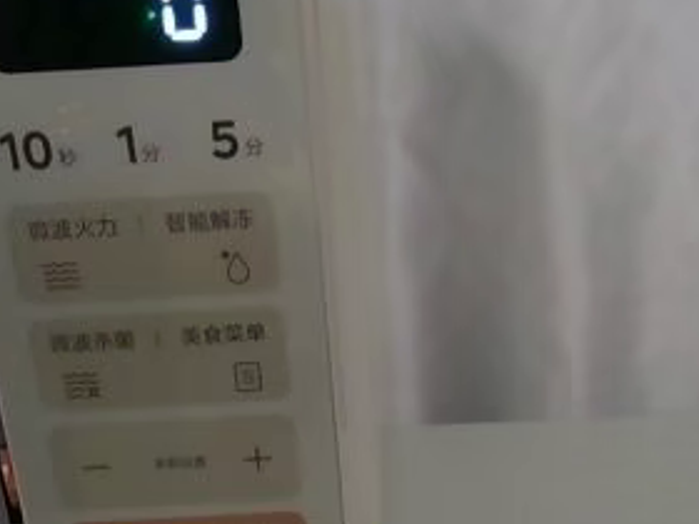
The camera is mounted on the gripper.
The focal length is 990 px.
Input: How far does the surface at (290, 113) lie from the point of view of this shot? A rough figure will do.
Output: 21 cm or so.
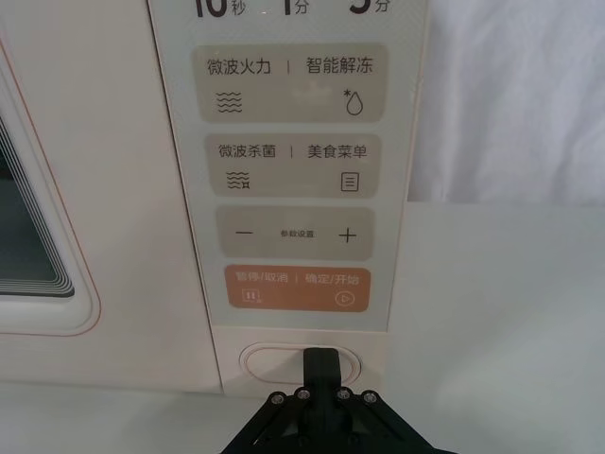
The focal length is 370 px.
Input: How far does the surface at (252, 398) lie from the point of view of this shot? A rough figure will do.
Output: 21 cm or so.
